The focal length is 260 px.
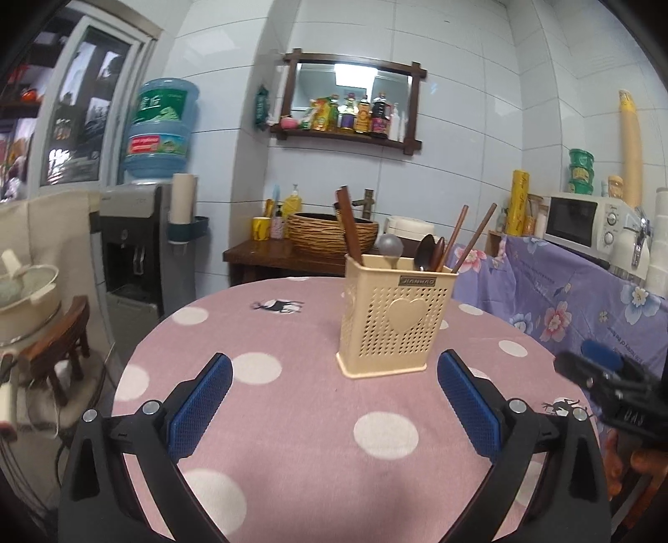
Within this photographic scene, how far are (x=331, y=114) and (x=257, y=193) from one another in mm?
531

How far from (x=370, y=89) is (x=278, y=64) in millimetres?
509

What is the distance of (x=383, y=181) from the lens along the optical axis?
122.9cm

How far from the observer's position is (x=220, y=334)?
1.252ft

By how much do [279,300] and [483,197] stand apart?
128.5cm

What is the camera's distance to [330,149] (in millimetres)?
1185

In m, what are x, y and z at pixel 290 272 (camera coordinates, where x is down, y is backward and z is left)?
(-0.034, -1.014, 0.176)

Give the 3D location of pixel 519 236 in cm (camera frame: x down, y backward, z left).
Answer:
(-22.5, -105.0, -94.8)

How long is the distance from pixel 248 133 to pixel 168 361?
0.951 meters

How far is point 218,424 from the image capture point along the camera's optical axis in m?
0.216

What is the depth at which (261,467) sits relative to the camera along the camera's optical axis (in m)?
0.179

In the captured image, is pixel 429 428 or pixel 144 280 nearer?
pixel 429 428

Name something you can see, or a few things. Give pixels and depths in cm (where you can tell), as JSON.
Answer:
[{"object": "cream perforated utensil holder", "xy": [393, 318], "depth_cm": 30.4}, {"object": "stool", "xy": [58, 342]}, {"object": "water dispenser", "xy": [142, 233]}, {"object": "grey ladle", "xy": [390, 247], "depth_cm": 34.6}, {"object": "microwave", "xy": [585, 221]}, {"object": "purple floral cloth", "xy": [585, 292]}]

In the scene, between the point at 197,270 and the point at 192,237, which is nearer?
the point at 192,237

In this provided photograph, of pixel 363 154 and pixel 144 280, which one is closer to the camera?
pixel 144 280

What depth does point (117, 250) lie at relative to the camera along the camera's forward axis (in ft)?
2.233

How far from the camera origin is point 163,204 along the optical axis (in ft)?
2.184

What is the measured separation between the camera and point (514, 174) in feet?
3.289
